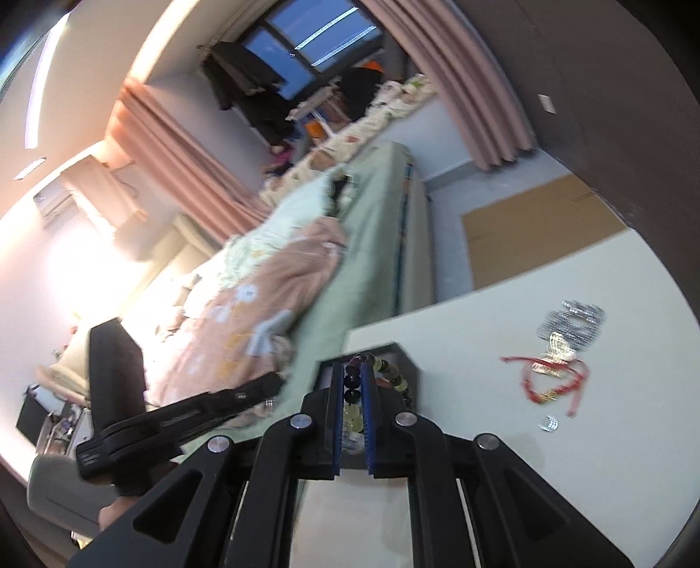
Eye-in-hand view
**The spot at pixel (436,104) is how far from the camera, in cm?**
Roughly 123.6 cm.

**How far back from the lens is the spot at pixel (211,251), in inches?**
The depth is 93.1 in.

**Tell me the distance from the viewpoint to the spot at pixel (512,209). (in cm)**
About 103.7 cm from the camera.

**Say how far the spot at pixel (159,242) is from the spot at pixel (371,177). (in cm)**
Roughly 208.1 cm in a straight line.

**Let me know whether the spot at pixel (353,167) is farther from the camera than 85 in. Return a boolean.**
False

